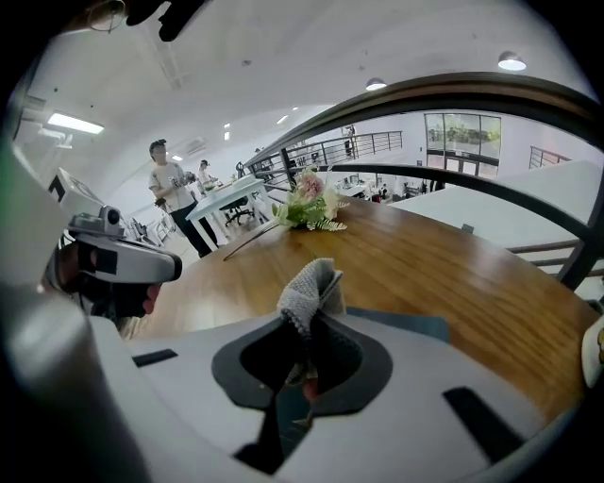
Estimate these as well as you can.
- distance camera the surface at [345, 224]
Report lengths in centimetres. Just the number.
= 28.7
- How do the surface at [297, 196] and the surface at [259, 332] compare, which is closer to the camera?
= surface at [259, 332]
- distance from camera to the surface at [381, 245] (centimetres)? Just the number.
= 20.9
